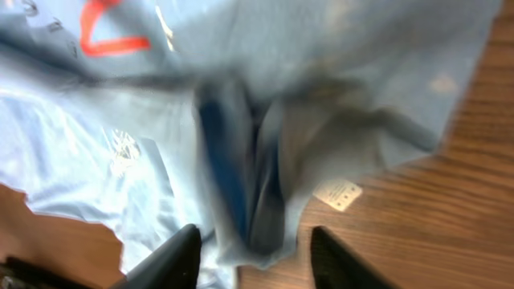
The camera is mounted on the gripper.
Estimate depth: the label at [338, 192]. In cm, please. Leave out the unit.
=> 17.8
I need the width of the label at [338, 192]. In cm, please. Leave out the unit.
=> 2.4
